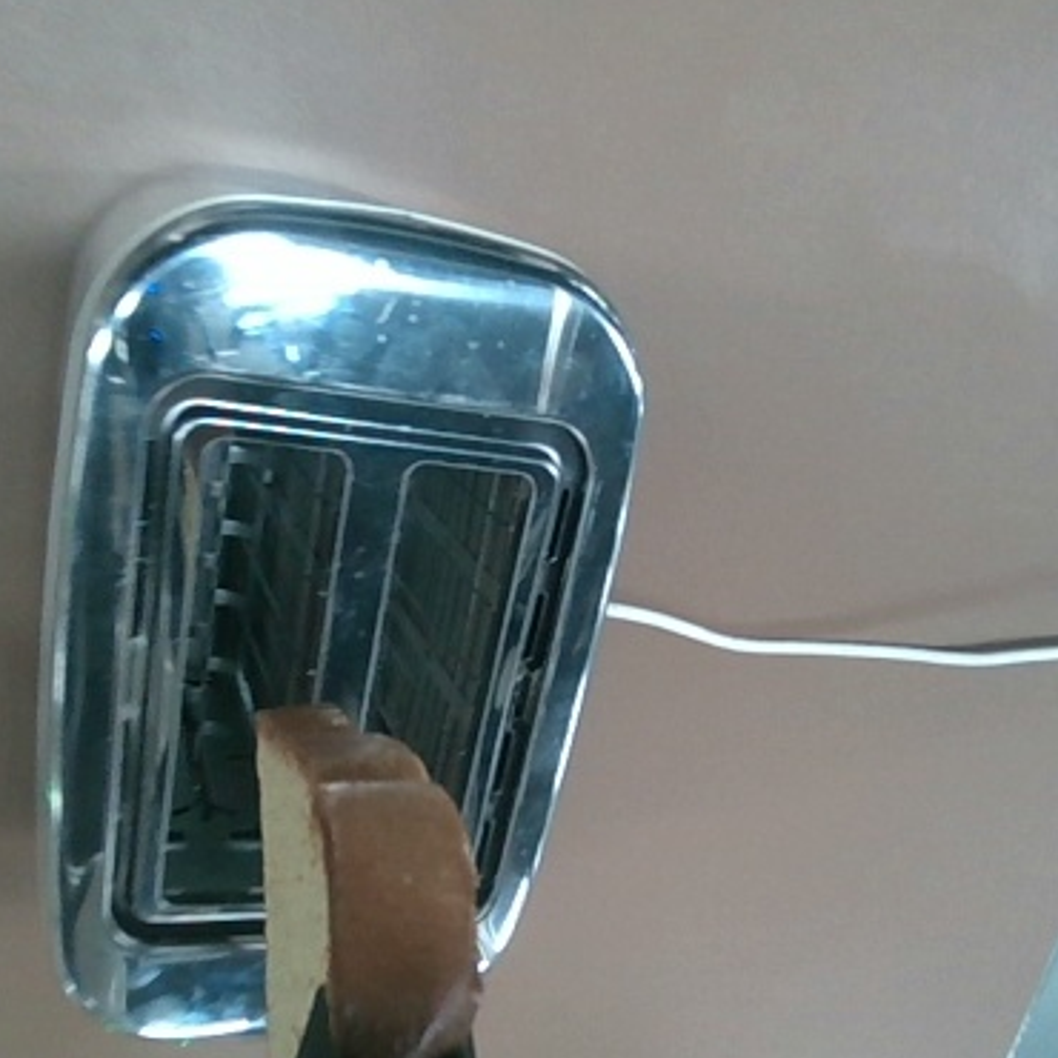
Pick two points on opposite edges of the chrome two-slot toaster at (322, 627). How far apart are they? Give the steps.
Real size ~ 15.4 cm
Edge pixels: (47, 597), (593, 658)
Size in pixels = sqrt((593 - 47)**2 + (658 - 597)**2) = 549 px
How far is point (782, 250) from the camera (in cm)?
49.5
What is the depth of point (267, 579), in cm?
36.4
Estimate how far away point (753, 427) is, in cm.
52.8
